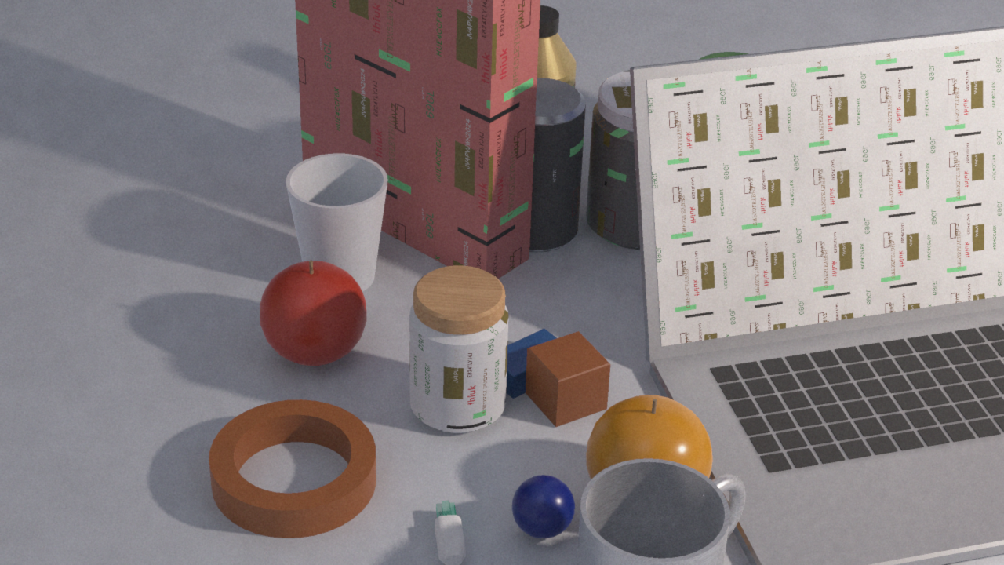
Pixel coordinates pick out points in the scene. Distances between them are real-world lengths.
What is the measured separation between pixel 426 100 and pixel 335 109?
0.107 m

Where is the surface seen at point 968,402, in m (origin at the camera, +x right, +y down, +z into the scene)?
(0.322, 0.083, 1.218)

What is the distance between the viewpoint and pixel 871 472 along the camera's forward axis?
3.798ft

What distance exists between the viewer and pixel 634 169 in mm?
1330

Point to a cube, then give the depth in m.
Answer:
[567,378], 1.183 m

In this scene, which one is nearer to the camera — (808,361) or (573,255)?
(808,361)

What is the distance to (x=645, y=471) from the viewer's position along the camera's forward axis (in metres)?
1.059

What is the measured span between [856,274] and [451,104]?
316 millimetres

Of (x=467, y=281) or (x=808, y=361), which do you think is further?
(x=808, y=361)

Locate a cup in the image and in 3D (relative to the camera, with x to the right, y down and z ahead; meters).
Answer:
(339, 225), at (-0.117, -0.041, 1.270)

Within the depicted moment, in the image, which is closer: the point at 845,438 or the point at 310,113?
the point at 845,438

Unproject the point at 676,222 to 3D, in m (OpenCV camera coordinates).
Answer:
(0.122, -0.042, 1.228)

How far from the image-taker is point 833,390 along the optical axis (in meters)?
1.226

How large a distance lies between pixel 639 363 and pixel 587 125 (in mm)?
329

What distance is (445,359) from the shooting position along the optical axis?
115.3 cm

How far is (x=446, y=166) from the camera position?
4.268 ft

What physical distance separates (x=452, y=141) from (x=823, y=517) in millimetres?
384

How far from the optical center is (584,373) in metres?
1.188

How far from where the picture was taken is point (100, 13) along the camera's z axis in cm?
167.2
